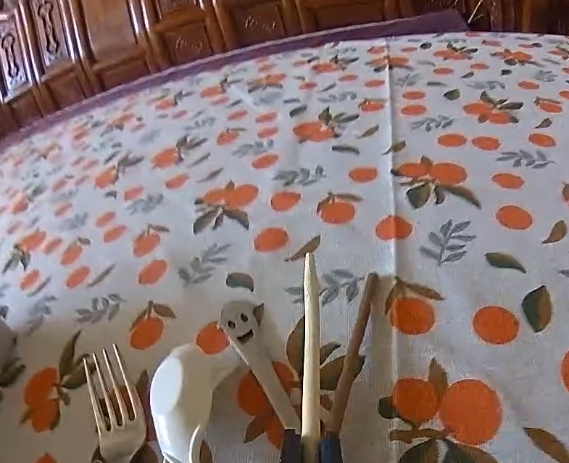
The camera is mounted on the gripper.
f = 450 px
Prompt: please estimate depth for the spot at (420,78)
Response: Roughly 406 millimetres from the viewpoint.

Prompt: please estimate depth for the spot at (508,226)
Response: Roughly 219 millimetres from the viewpoint.

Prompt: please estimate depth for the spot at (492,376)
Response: Roughly 155 millimetres from the viewpoint.

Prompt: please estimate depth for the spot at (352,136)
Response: Roughly 338 millimetres from the viewpoint.

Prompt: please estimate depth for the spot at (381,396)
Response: Roughly 162 millimetres from the viewpoint.

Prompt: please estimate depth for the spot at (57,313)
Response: Roughly 268 millimetres from the viewpoint.

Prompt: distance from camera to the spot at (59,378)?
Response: I'd say 220 millimetres.

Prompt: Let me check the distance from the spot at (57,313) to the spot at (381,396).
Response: The distance is about 218 millimetres.

